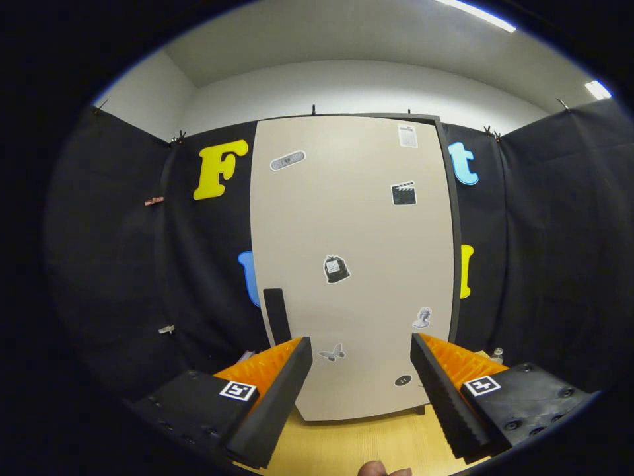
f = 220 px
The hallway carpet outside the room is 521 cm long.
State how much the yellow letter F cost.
I can't tell what the yellow letter F cost from a photo.
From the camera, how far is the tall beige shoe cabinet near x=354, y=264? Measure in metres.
0.324 m or so.
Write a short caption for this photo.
Gripper facing a stickered beige panel
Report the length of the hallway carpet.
The hallway carpet is 521 cm long.
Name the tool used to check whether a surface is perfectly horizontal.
A spirit level
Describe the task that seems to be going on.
A gripper seems to be approaching a pale upright panel, perhaps to open or handle it.
